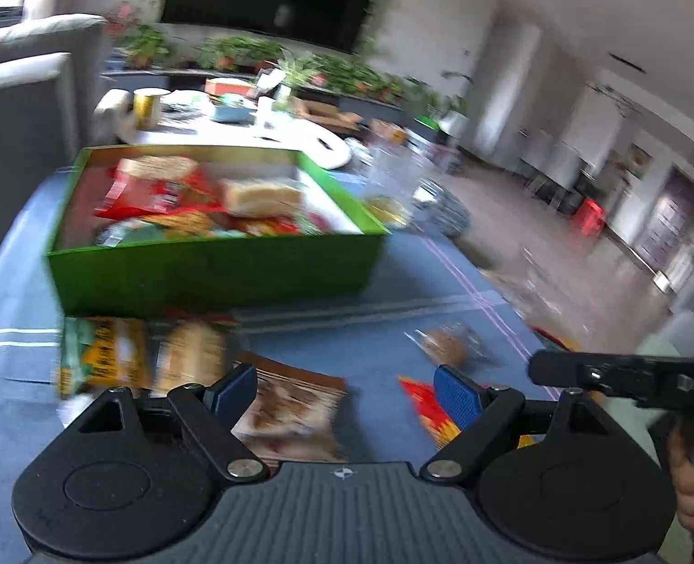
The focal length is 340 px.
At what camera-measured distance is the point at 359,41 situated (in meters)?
2.324

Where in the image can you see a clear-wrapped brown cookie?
(448, 347)

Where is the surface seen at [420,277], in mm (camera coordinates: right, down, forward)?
(83, -5, 383)

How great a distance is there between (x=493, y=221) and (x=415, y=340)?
2531 mm

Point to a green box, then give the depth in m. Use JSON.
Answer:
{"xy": [217, 276], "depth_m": 0.233}

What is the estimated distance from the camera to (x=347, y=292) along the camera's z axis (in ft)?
1.043

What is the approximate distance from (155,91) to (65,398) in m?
0.920

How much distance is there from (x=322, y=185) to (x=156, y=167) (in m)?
0.185

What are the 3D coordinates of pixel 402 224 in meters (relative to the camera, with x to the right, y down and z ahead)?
(0.077, -0.080, 0.466)

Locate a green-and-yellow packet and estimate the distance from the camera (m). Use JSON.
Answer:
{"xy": [101, 353], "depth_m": 0.173}

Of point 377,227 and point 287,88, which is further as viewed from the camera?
point 287,88

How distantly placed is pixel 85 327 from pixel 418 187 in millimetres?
400

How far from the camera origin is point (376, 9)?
2162mm

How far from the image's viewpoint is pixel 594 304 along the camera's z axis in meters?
2.130

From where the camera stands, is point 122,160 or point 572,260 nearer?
point 122,160

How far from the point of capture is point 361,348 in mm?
271

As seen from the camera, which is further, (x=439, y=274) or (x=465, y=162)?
(x=465, y=162)

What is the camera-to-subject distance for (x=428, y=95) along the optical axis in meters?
2.776

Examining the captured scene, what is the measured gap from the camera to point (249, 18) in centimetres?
181.5

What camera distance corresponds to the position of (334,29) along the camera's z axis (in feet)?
7.034

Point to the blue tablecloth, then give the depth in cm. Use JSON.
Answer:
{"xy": [298, 344], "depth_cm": 25.4}

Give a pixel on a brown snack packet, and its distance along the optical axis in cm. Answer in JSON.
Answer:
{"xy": [294, 408], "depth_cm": 19.1}
